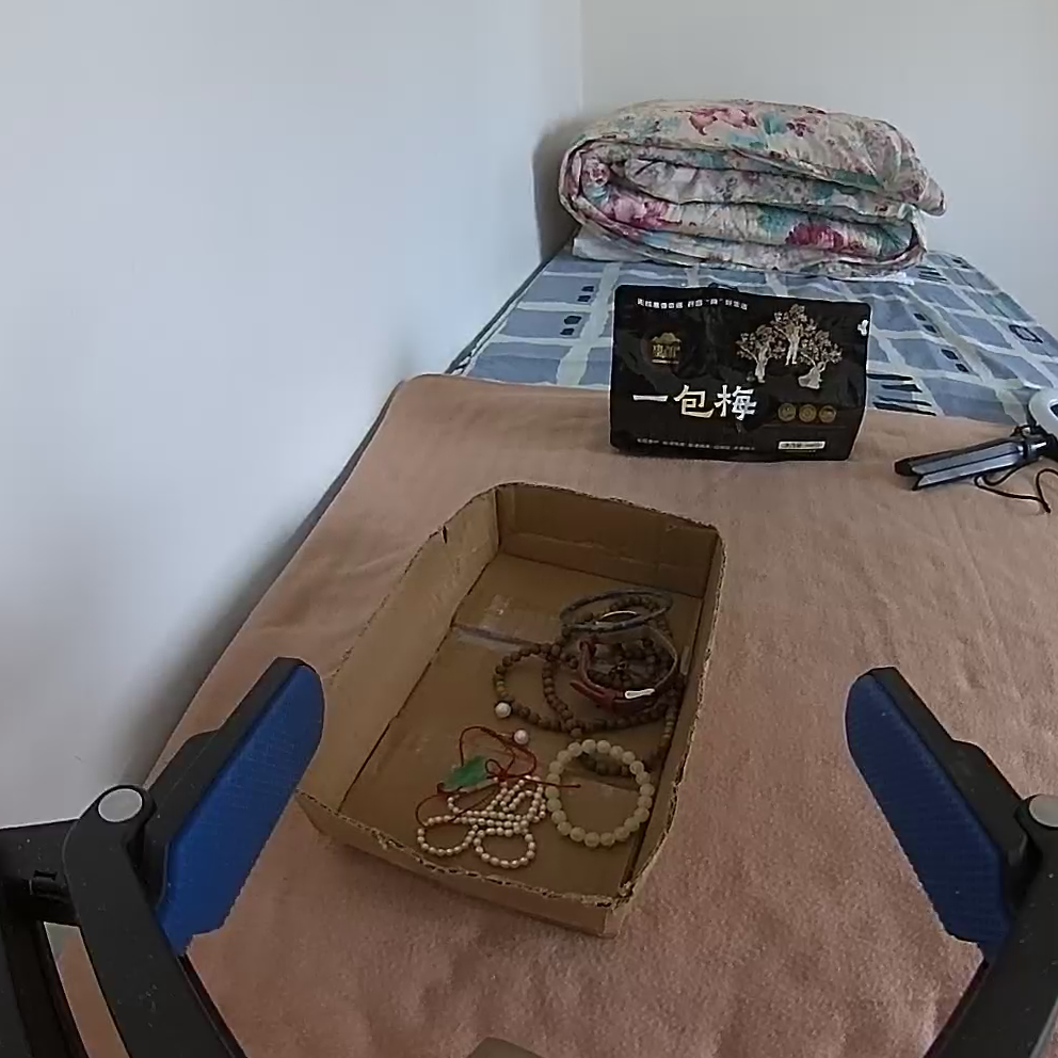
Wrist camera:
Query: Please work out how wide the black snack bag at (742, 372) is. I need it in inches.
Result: Around 6.0 inches
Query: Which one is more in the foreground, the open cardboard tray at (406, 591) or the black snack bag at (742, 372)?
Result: The open cardboard tray
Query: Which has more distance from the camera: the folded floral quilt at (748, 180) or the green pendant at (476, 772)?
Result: The folded floral quilt
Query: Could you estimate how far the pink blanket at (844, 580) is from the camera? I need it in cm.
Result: Around 45.3 centimeters
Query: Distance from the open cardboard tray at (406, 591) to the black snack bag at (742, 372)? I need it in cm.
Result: Around 34.6 centimeters
